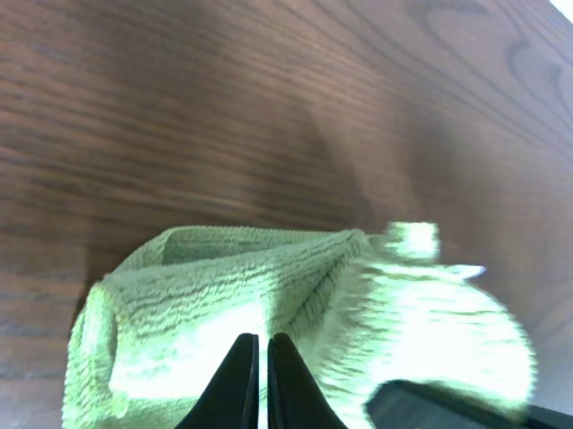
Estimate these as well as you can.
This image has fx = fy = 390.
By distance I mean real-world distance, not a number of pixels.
Q1. What's the distance between the spot at pixel (11,138) and the spot at pixel (570,82)? No need to be exact. Write numbers in words.
A1. Five hundred thirty millimetres

Q2. Find the depth of the spot at pixel (281,200). No need to be exact. Write numbers in words.
A2. One hundred ninety-nine millimetres

Q3. Need to know how much deeper the spot at pixel (566,243) is than the spot at pixel (11,138). No need to be exact. Write numbers in words.
A3. Three hundred four millimetres

Q4. How far is the spot at pixel (484,232) away from the spot at pixel (566,243)? No need to be exact. Write numbers in words.
A4. One hundred seventy-five millimetres

Q5. The spot at pixel (484,232) or the spot at pixel (350,50): which one is farther away from the camera?
A5. The spot at pixel (484,232)

Q6. What distance separates the spot at pixel (117,49) from the camera? No need to be exact. Write numbers in words.
A6. One hundred fifty-one millimetres

Q7. Estimate how far from the lens the spot at pixel (570,82) is. No need to be exact. Write numbers in words.
A7. Four hundred forty-six millimetres

Q8. Now find how far the spot at pixel (350,50) is from the spot at pixel (117,49). No need to be exact. Write numbers in words.
A8. One hundred thirty-eight millimetres

